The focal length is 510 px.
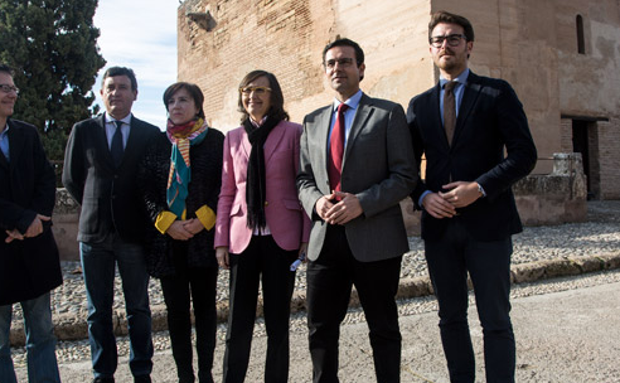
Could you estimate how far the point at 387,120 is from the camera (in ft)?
8.50

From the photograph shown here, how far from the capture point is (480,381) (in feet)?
9.87

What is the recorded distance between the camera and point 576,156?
1015 centimetres

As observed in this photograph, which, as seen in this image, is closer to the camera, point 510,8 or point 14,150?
point 14,150

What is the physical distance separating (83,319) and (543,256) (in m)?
5.39

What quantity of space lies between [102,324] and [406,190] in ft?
6.74

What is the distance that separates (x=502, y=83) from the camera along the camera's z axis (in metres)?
2.54

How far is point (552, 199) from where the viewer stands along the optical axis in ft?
32.3

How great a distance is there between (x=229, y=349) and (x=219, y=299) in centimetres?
209

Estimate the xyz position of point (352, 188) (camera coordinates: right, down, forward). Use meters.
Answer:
(0.22, -0.02, 2.59)

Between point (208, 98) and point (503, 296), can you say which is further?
point (208, 98)

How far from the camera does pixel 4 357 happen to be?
2773mm

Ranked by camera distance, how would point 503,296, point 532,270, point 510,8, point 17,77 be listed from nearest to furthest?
point 503,296 < point 532,270 < point 510,8 < point 17,77

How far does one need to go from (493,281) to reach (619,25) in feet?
53.4

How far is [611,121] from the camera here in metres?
14.7

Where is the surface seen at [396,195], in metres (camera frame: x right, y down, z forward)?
(0.43, 0.02, 2.51)

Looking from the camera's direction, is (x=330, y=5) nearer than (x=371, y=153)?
No

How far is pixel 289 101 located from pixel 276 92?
473 inches

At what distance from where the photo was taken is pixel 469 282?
552 centimetres

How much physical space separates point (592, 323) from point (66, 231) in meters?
6.70

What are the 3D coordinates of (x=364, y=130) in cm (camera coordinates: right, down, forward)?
(28, -31, 260)

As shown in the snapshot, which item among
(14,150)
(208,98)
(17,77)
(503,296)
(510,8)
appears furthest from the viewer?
(208,98)

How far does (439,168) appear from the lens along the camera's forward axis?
2584 millimetres
